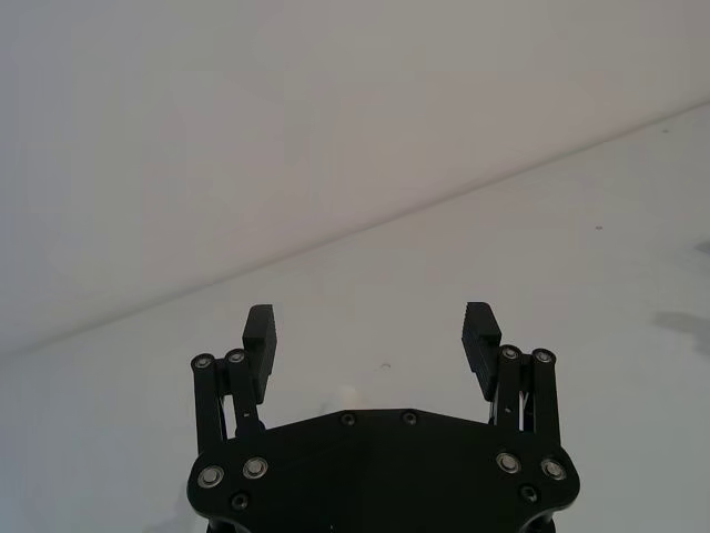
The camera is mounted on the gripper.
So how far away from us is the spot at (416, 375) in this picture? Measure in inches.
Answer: 12.4
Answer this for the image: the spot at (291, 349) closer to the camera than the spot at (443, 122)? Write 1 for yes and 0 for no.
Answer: 1
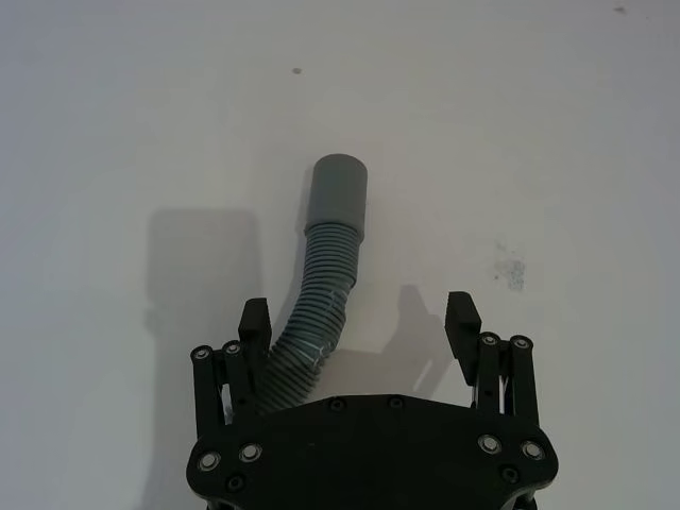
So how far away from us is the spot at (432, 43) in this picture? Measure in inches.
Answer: 9.9
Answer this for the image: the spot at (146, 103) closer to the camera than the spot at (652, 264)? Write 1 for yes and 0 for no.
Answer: 0
